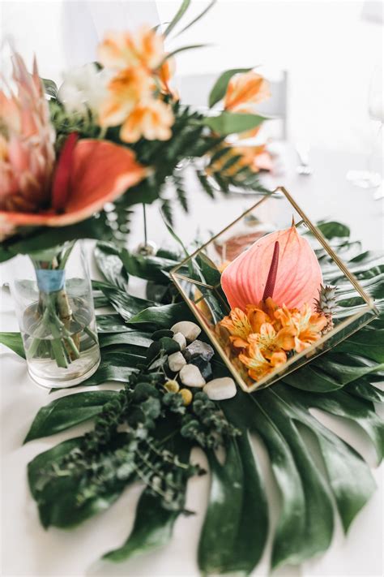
- What's the minimum gripper opening that fits around the cluster of stones at 195,365?
- 0.056 m
- would the glass vase at 56,316 be more than 0.03 m across
Write 1 for yes and 0 for no.
- 1
- What would the glass vase at 56,316 measure tip to tip?
- 0.130 m
